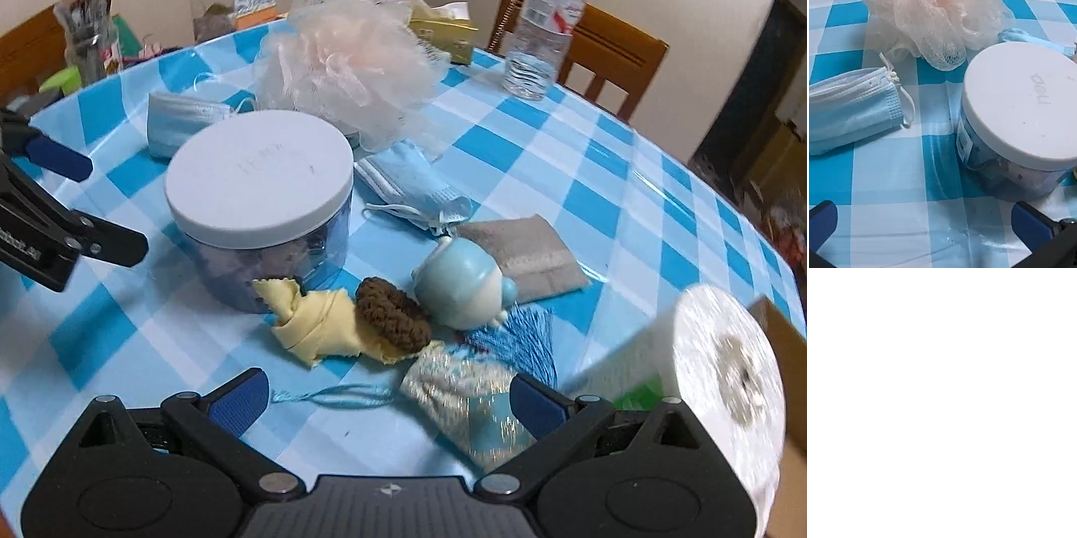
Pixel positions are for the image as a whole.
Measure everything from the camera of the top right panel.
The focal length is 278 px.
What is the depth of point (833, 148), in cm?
21.6
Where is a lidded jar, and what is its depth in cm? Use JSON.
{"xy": [1031, 112], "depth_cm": 15.4}
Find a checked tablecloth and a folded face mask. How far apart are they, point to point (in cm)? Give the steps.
Checked tablecloth: at (890, 186), depth ≈ 20.5 cm
Folded face mask: at (849, 112), depth ≈ 20.0 cm
Difference in the image plane ≈ 6.3 cm
Depth difference = 20.5 - 20.0 = 0.5 cm
Total distance = √(difference in the image plane² + depth difference²) = √(6.3² + 0.5²) = 6.3 cm
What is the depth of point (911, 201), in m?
0.199
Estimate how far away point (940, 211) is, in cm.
19.4
